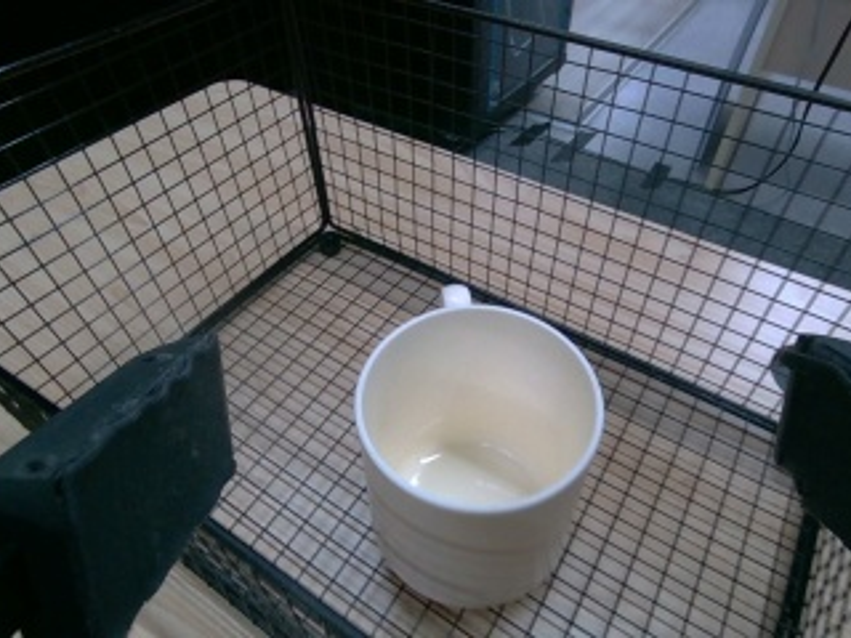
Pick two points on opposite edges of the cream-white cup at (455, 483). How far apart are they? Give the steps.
Physical size ≈ 11.0 cm
Edge pixels: (421, 594), (510, 312)
Apparent size = √((510 - 421)² + (594 - 312)²) = 296 px
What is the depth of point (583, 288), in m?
0.36
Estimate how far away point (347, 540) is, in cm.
25.5
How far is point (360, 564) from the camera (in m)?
0.25
